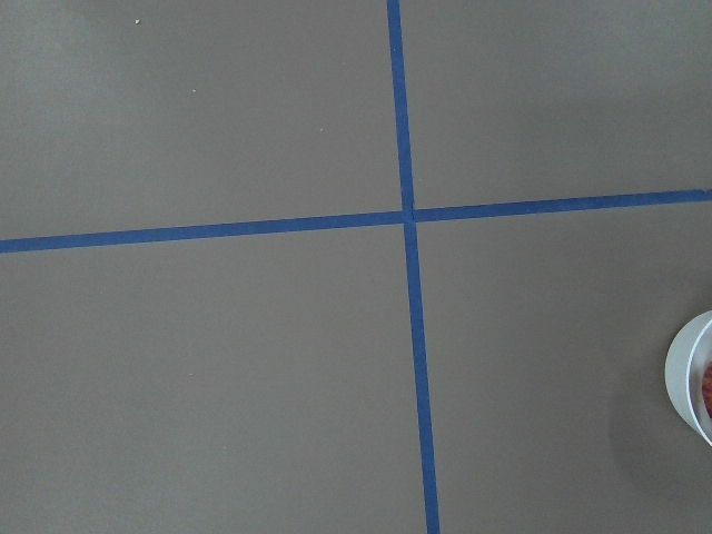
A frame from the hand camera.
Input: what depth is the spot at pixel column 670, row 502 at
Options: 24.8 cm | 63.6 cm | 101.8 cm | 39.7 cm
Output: 39.7 cm
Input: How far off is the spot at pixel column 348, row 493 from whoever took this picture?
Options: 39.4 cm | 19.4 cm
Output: 39.4 cm
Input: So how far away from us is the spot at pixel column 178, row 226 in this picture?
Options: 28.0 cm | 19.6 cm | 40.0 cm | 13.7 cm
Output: 40.0 cm
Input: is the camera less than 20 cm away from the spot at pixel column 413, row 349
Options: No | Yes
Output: No
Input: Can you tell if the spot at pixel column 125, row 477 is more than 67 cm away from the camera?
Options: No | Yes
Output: No
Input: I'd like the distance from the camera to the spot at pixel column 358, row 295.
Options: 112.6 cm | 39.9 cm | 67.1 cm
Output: 39.9 cm
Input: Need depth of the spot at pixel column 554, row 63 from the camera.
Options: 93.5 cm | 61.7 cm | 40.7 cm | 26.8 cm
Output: 40.7 cm
